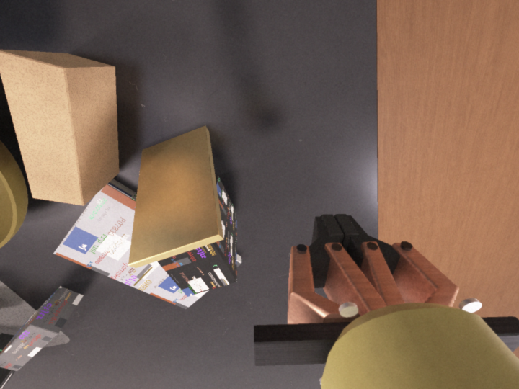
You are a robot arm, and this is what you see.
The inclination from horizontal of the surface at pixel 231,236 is 90°.
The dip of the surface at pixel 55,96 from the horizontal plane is 0°.
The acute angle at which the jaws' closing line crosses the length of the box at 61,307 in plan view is 42°.
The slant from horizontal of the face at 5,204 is 31°.
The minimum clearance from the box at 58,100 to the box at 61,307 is 19.9 centimeters.
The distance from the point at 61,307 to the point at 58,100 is 29.1 centimeters.
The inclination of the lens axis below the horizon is 59°.
